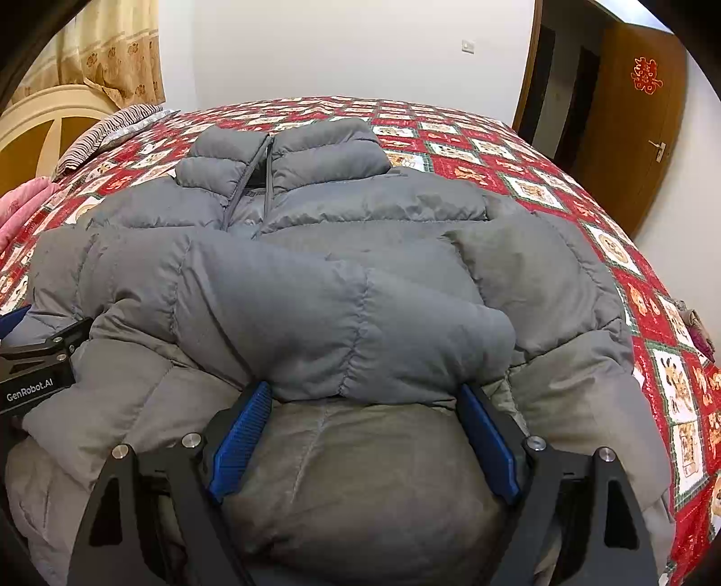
**Hey, which is nearer the camera, the spot at (460, 143) or the spot at (154, 207)? Reply in plain English.**
I'd say the spot at (154, 207).

**Hey, which is nearer the camera, the spot at (594, 342) or the bed located at (518, 149)? Reply in plain English.**
I'd say the spot at (594, 342).

**Hey, which is nearer the camera, the spot at (407, 180) or the spot at (476, 366)? Reply in plain English.**
I'd say the spot at (476, 366).

**Hey, which is nearer the camera, the spot at (274, 217) or the spot at (468, 471)? Reply in plain English.**
I'd say the spot at (468, 471).

**Estimate the distance that separates the bed located at (518, 149) and the spot at (460, 143). Round it. Reply in plain English.**
It comes to 17 cm.

